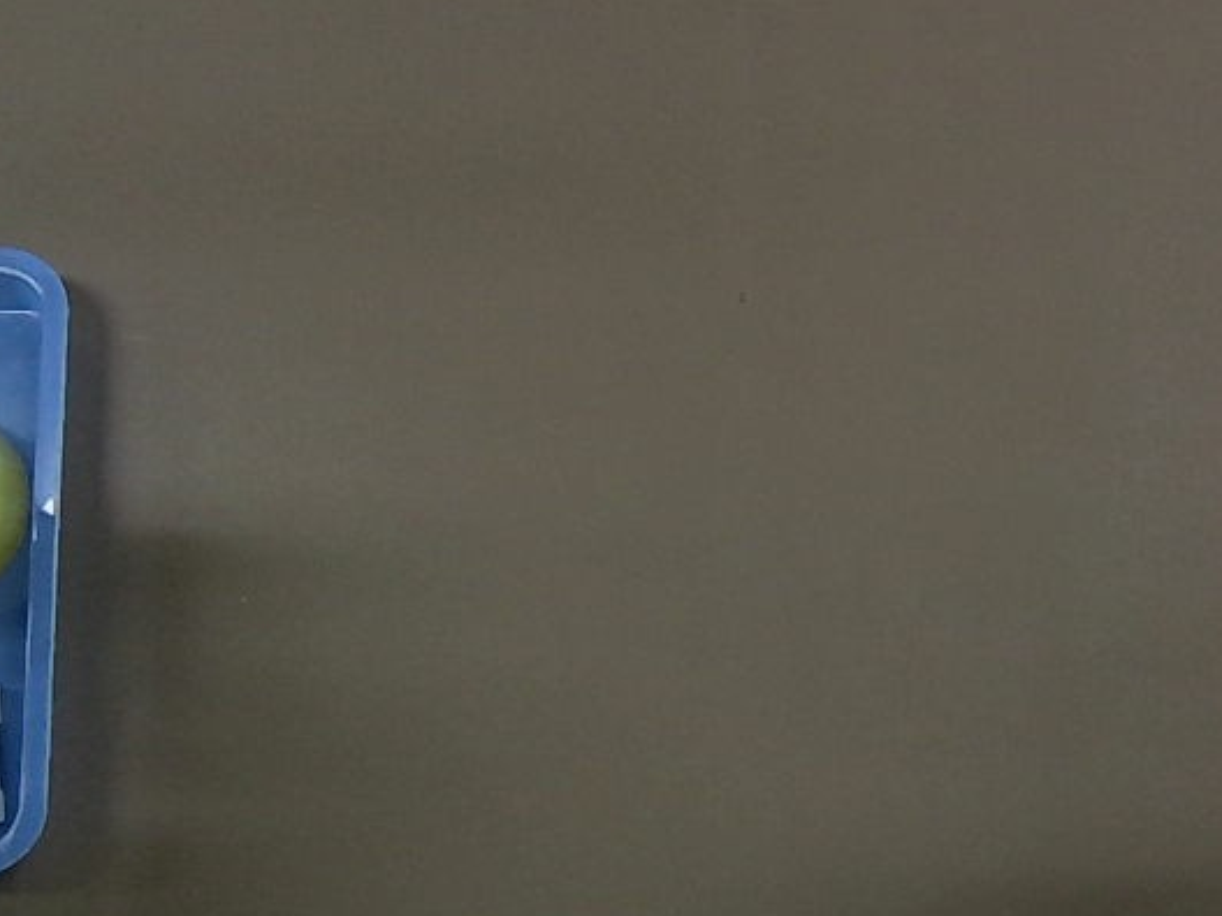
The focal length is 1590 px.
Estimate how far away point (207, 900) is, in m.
0.843
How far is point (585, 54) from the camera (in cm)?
89.3
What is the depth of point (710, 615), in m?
0.857
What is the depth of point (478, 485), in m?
0.872
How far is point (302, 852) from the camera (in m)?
0.847
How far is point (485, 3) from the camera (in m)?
0.894
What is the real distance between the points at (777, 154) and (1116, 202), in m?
0.190
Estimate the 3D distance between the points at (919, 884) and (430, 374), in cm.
38.5
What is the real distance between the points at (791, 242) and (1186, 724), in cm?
34.1
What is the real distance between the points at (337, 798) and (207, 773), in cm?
7.1
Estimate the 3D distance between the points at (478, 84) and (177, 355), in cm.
22.6
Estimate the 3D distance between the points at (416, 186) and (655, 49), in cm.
15.4
